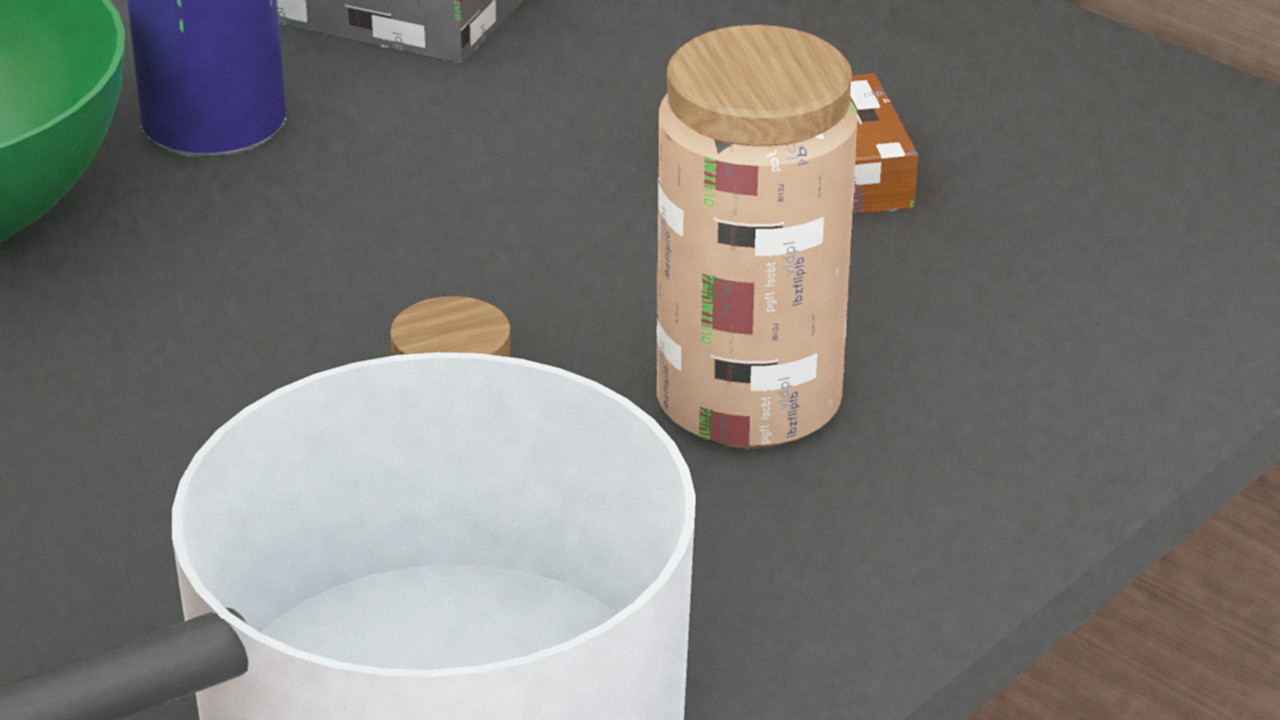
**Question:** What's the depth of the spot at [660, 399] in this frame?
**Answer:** 112.3 centimeters.

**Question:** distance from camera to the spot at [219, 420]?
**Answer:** 112.5 centimeters.

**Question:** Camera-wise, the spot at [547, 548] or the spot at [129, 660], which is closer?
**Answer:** The spot at [129, 660].

